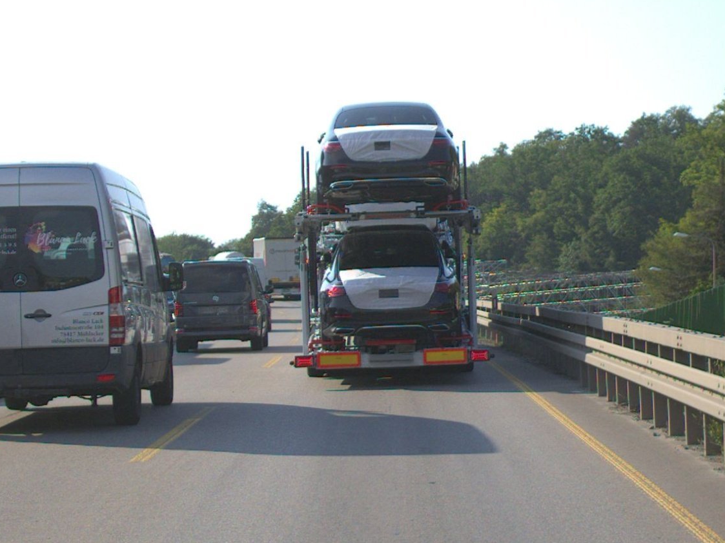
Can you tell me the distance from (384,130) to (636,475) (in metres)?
12.7

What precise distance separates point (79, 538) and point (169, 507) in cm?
178

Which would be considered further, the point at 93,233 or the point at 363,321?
the point at 363,321

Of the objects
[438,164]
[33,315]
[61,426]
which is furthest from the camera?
[438,164]

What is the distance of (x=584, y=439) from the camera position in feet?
62.9

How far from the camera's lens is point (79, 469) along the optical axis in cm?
1701

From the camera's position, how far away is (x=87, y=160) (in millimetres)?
20932

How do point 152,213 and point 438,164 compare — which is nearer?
point 152,213

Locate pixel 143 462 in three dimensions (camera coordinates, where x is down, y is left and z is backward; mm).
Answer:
(1519, 1750, -17734)

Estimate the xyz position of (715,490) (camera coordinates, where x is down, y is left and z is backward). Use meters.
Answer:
(1.47, -2.38, -14.82)

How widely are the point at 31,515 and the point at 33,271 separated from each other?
23.5ft

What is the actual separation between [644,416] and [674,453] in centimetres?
427

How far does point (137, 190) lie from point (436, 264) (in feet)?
22.0

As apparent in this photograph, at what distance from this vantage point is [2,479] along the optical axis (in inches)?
647

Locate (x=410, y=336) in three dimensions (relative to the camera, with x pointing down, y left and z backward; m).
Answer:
(0.88, -0.65, -29.80)

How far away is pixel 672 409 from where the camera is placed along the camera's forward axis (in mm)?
20999

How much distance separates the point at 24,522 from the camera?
13573 mm

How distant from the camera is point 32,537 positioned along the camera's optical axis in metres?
12.7

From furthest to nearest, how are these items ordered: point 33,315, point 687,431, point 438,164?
point 438,164
point 33,315
point 687,431

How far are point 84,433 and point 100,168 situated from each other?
2.55 metres

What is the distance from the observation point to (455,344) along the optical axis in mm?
30316

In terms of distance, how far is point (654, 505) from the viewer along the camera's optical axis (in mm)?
14022
